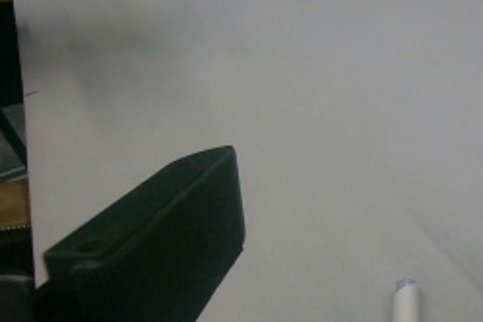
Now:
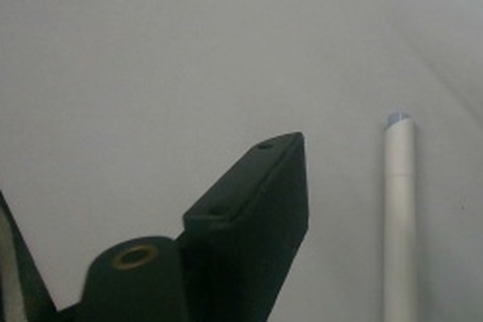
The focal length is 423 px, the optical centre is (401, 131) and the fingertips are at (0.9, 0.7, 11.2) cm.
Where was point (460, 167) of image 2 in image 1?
out of view
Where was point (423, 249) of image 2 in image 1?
out of view
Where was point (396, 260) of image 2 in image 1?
out of view
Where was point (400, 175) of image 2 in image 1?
out of view
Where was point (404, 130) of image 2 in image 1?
[410, 295]
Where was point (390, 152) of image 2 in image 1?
[397, 314]
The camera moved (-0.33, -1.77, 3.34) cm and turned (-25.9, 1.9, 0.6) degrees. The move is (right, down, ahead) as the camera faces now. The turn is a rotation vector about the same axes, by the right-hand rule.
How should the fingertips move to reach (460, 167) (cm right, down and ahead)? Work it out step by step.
In image 1: out of view, so can't triangulate
Estimated depth ≈ 18.4 cm
Right of the camera = (x − centre x) × depth / focal length = (460 − 401) × 18.4 / 423 = 2.6 cm
Down from the camera = (y − centre y) × depth / focal length = (167 − 131) × 18.4 / 423 = 1.6 cm
Offset = (right, down, depth) − fingertips = (2.6, 1.6, 18.4) − (0.9, 0.7, 11.2) = (1.7, 0.9, 7.2) cm
Is that point where the fingertips would close? no
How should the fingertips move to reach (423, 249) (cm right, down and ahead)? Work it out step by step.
In image 1: out of view, so can't triangulate
Estimated depth ≈ 17.1 cm
Right of the camera = (x − centre x) × depth / focal length = (423 − 401) × 17.1 / 423 = 0.9 cm
Down from the camera = (y − centre y) × depth / focal length = (249 − 131) × 17.1 / 423 = 4.8 cm
Offset = (right, down, depth) − fingertips = (0.9, 4.8, 17.1) − (0.9, 0.7, 11.2) = (0.0, 4.1, 5.9) cm
Is that point where the fingertips would close? no
